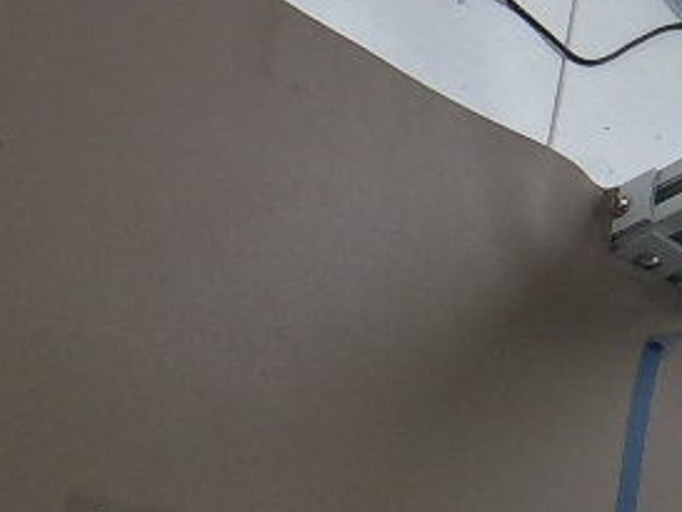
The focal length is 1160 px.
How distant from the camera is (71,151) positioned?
387mm

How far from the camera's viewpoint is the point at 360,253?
438mm

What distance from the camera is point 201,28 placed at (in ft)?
1.426

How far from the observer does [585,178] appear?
20.22 inches

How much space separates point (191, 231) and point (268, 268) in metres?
0.032

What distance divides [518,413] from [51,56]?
0.218 metres

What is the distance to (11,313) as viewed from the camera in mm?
355

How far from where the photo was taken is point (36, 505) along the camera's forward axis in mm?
337

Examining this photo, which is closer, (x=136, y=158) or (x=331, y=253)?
(x=136, y=158)

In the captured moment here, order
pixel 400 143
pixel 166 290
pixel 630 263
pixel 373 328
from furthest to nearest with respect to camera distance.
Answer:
pixel 630 263 > pixel 400 143 > pixel 373 328 > pixel 166 290

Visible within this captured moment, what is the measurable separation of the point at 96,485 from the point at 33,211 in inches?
3.62

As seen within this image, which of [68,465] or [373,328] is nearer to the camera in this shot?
[68,465]

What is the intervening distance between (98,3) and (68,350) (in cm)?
13.0

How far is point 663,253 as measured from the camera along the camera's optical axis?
0.498 m

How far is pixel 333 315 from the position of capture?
0.421m

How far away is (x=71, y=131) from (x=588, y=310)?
0.226m

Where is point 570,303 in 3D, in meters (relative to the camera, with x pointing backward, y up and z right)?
(-0.486, -0.020, 0.093)

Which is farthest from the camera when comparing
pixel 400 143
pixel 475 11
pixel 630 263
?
pixel 475 11

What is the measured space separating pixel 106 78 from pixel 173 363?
4.09 inches

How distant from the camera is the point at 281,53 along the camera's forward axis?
1.481 feet

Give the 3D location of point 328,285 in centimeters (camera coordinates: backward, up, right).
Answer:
(-42.5, -1.1, -0.5)

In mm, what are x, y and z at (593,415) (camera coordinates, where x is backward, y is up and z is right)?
(-472, -64, 100)
